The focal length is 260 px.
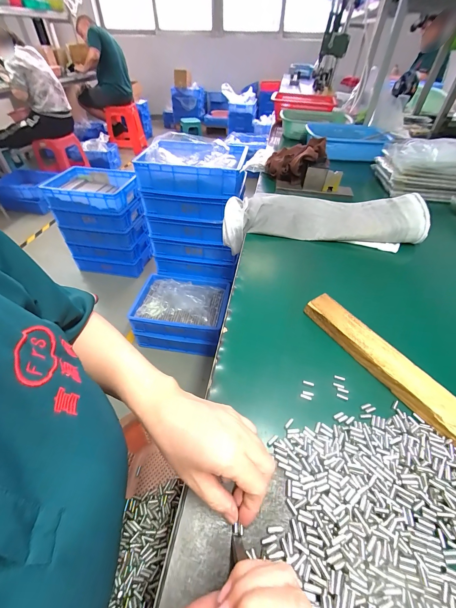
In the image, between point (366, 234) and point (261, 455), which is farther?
point (366, 234)

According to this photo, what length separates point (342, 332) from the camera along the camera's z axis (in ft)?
1.18

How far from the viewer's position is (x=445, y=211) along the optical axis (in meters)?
0.70

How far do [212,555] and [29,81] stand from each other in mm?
2514

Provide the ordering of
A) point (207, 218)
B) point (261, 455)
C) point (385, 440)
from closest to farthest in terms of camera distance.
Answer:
point (261, 455) → point (385, 440) → point (207, 218)

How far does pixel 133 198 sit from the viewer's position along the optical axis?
1.35 metres

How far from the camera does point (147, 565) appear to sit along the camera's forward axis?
11.85 inches

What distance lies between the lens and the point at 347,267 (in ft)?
2.03

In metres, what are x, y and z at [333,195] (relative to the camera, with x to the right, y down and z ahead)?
(0.276, -0.284, 0.694)

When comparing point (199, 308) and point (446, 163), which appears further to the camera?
point (199, 308)

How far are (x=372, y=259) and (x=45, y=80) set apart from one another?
232.3cm

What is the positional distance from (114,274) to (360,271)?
137.0 centimetres

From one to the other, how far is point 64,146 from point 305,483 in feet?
8.59

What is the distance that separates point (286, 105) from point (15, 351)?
55.97 inches

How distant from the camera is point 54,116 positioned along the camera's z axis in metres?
1.82

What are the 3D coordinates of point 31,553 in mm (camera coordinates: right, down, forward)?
(-102, 129, 136)

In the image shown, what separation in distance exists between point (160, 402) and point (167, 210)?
0.94 meters

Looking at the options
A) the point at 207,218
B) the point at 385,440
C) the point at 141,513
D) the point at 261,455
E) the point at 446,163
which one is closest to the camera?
the point at 261,455

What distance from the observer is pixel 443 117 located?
1.08 metres

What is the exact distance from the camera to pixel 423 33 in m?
1.85

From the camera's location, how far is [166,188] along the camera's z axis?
97.9cm

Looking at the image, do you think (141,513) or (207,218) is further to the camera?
(207,218)

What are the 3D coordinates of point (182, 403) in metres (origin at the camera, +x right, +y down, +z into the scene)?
(-0.042, 0.091, 0.242)
